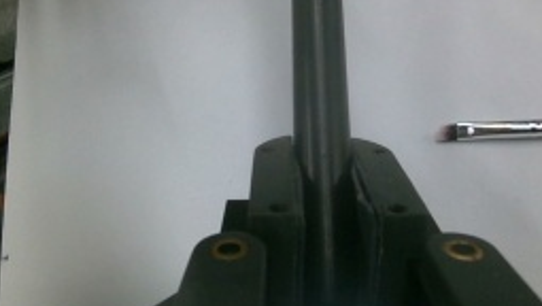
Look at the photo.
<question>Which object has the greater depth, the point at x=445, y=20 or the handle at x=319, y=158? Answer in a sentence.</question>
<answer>Of the point at x=445, y=20 and the handle at x=319, y=158, the one sitting further away is the point at x=445, y=20.</answer>
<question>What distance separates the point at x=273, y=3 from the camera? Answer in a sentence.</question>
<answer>The scene depth at the point at x=273, y=3 is 22.7 cm.</answer>
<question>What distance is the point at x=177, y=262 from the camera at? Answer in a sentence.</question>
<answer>The camera is separated from the point at x=177, y=262 by 16.4 cm.</answer>
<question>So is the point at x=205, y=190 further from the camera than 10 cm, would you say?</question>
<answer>Yes</answer>
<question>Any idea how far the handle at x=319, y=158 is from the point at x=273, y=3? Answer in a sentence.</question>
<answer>The Euclidean distance from the handle at x=319, y=158 to the point at x=273, y=3 measures 16.1 cm.</answer>
